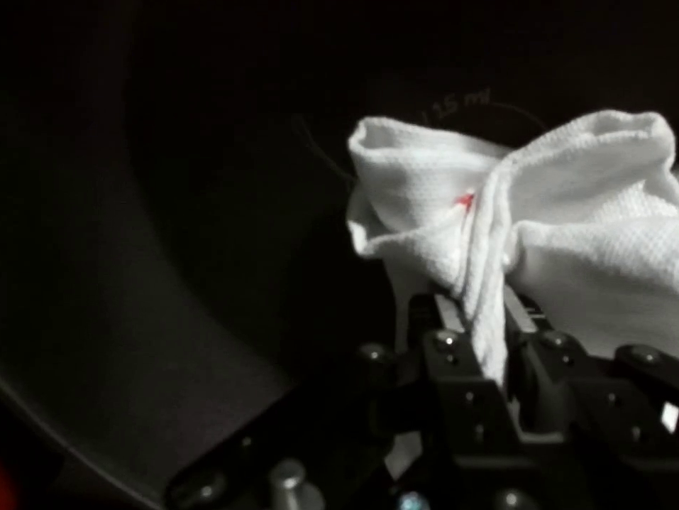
Which one is less deep in the scene, the surface at x=52, y=163 or the surface at x=587, y=373?
the surface at x=587, y=373
which of the surface at x=108, y=420 and the surface at x=611, y=239 does the camera see from farther away
the surface at x=108, y=420
Tell me: the surface at x=641, y=99 or the surface at x=150, y=354, which is nearer the camera?
the surface at x=641, y=99
I'm wondering how far the surface at x=52, y=163 is from the surface at x=641, y=99.
18.6 cm
Where along the depth axis is the surface at x=226, y=432, counting from the camera?
21.7 cm
